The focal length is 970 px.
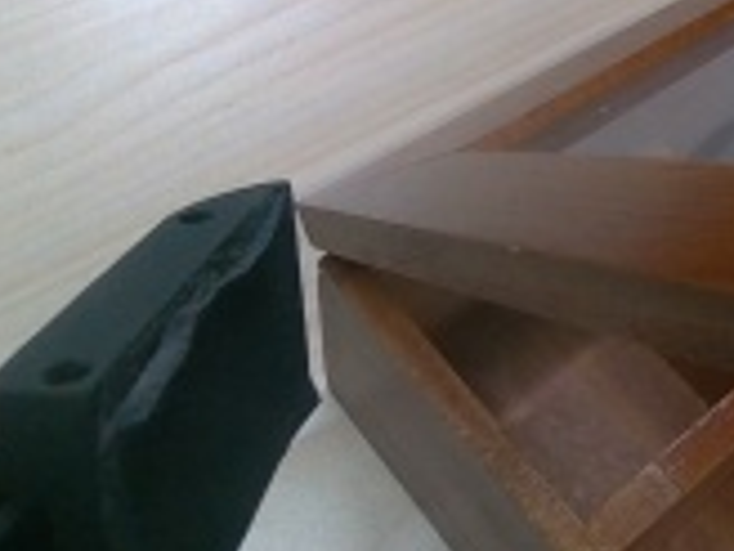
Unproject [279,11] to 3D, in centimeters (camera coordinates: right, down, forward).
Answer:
(-2.4, -7.4, 27.8)

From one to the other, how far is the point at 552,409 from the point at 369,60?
0.367 feet

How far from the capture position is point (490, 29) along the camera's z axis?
0.903 feet

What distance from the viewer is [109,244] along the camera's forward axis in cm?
23.8

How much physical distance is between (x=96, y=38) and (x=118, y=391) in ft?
0.700

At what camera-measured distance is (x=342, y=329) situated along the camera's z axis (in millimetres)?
183

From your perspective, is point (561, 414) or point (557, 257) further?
point (561, 414)

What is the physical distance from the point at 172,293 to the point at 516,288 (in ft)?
0.173

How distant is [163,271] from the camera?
0.088 metres

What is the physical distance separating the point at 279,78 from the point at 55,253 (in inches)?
2.78

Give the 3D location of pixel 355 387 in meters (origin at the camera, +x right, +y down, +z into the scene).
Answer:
(-0.001, 0.021, 0.196)

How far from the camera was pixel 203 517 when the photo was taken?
85 mm

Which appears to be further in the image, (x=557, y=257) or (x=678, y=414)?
(x=678, y=414)

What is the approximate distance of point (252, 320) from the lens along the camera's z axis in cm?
9.0

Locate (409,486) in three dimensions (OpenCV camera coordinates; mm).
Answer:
(10, 42, 202)

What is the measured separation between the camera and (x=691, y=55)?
20.9 centimetres

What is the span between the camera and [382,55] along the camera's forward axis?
270mm

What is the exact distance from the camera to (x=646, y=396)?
213 millimetres

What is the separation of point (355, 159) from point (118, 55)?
7.0 cm

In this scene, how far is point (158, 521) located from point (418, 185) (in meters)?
0.099
